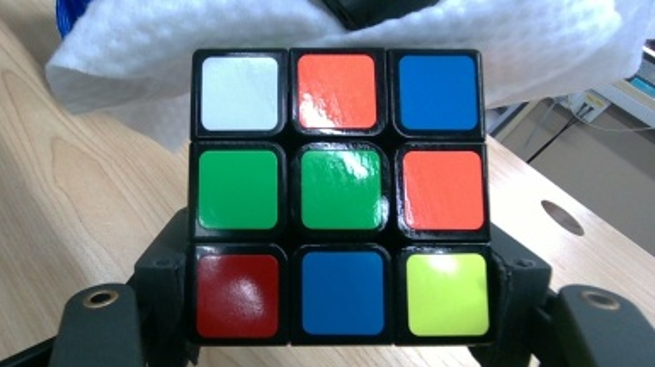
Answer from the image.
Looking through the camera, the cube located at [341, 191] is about 2.9 in away.
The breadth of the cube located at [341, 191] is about 0.6 in.
